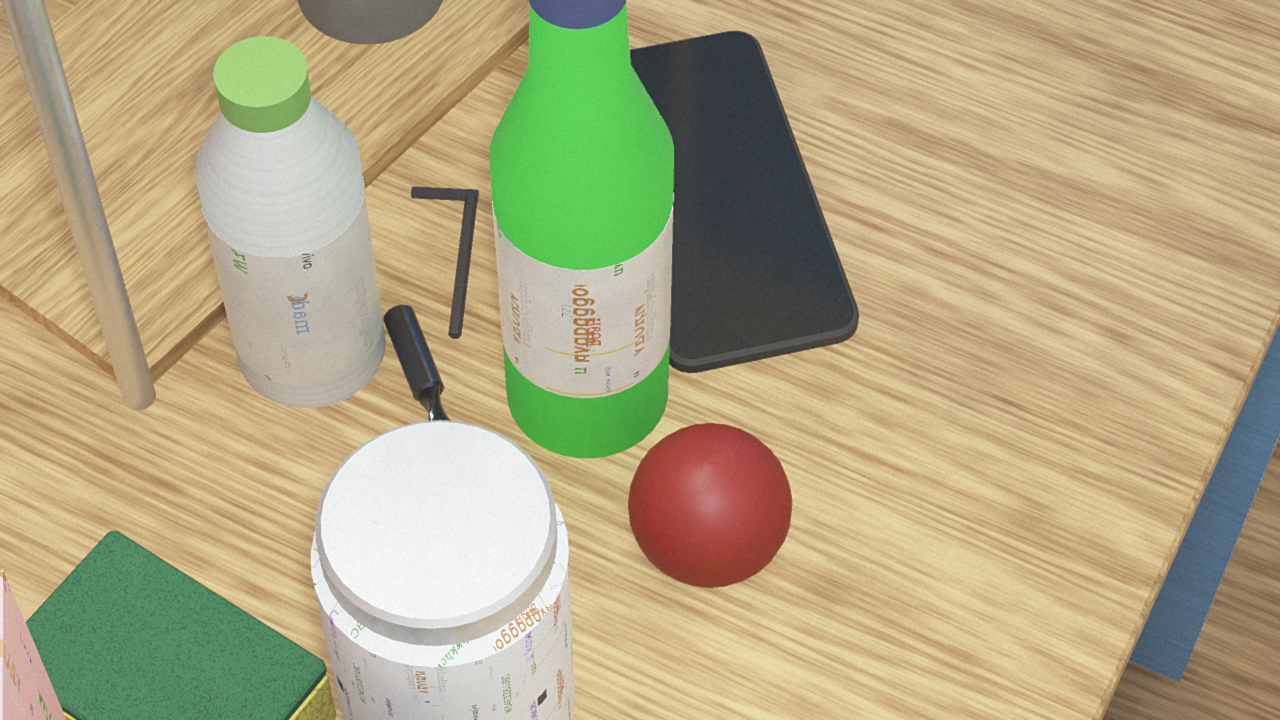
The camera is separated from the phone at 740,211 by 37.4 inches.
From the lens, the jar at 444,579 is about 28.5 inches away.
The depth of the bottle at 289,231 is 32.4 inches.
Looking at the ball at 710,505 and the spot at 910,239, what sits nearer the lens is the ball at 710,505.
